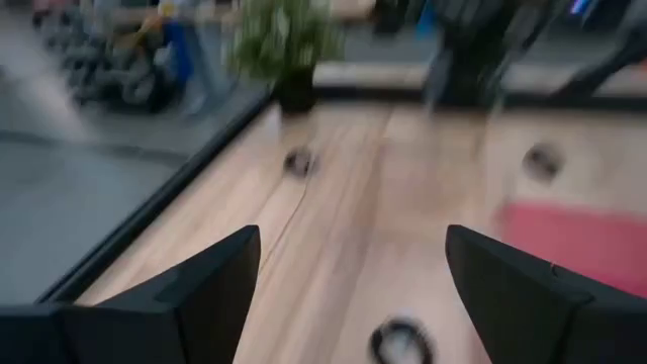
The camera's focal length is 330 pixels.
Query: Estimate the distance between the camera and the spot at pixel (503, 275).
a) 5.2 cm b) 7.8 cm
Result: b)
Query: Who's closer to the camera, the spot at pixel (229, 301) or the spot at pixel (622, 99)?
a) the spot at pixel (229, 301) b) the spot at pixel (622, 99)
Result: a)
Query: How much distance separates the camera from the spot at pixel (530, 319)?
a) 7.0 cm b) 3.3 cm c) 10.1 cm d) 4.8 cm
Result: a)
Query: How much distance lies between the spot at pixel (285, 125) and the spot at pixel (97, 56), point to point?
a) 753.4 cm b) 298.2 cm c) 1197.7 cm d) 474.0 cm
Result: b)
Query: How far do you reckon the spot at pixel (530, 319) is from the spot at pixel (293, 322)?
a) 13.0 cm b) 53.2 cm c) 26.3 cm d) 107.7 cm
Result: c)
Query: What's the depth of the spot at pixel (293, 322) in this frame?
a) 17.9 cm b) 10.6 cm c) 30.2 cm d) 6.3 cm
Result: c)
Query: Depth reading at the spot at pixel (285, 125)?
a) 60.3 cm b) 104.4 cm
Result: a)
